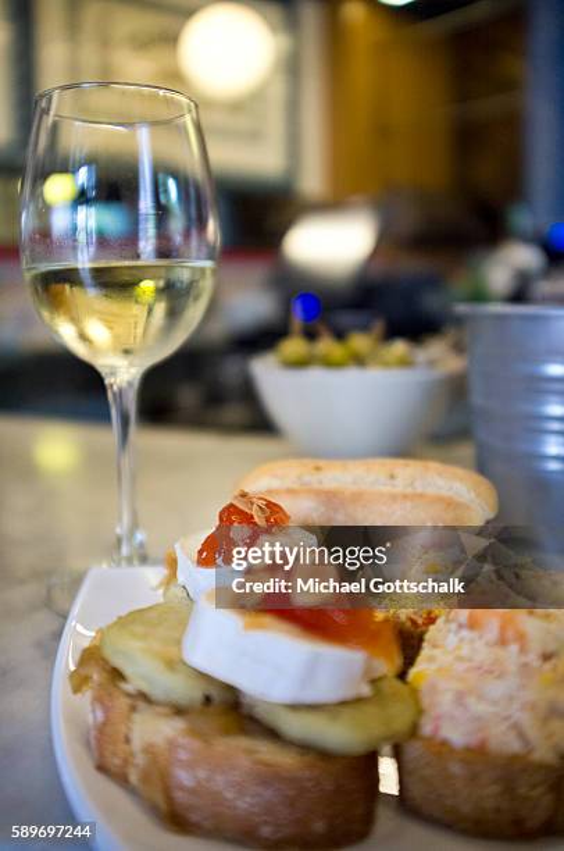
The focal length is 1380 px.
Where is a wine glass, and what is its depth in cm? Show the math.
Location: (117, 241)
Opposite edges: (113, 82), (134, 562)
Span in the image = √((134 - 113)² + (562 - 82)²) = 480 px
Actual span ≈ 19.3 cm
Distance from the camera = focal length × actual span / span in the image = 1380 × 19.3 / 480 = 55.5 cm
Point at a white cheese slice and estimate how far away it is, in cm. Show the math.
Location: (274, 658)
Opposite edges: (185, 633), (367, 683)
Span in the image = √((367 - 185)² + (683 - 633)²) = 189 px
Actual span ≈ 5.0 cm
Distance from the camera = focal length × actual span / span in the image = 1380 × 5.0 / 189 = 36.5 cm
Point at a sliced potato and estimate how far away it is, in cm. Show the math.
Location: (345, 719)
Opposite edges: (249, 714), (417, 715)
Span in the image = √((417 - 249)² + (715 - 714)²) = 168 px
Actual span ≈ 4.4 cm
Distance from the camera = focal length × actual span / span in the image = 1380 × 4.4 / 168 = 36.1 cm
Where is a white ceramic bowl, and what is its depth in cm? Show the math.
Location: (352, 406)
Opposite edges: (261, 401), (445, 412)
Span in the image = √((445 - 261)² + (412 - 401)²) = 184 px
Actual span ≈ 11.1 cm
Distance from the camera = focal length × actual span / span in the image = 1380 × 11.1 / 184 = 83.2 cm
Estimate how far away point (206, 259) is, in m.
0.58
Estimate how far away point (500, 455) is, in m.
0.67
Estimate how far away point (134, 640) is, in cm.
39.7
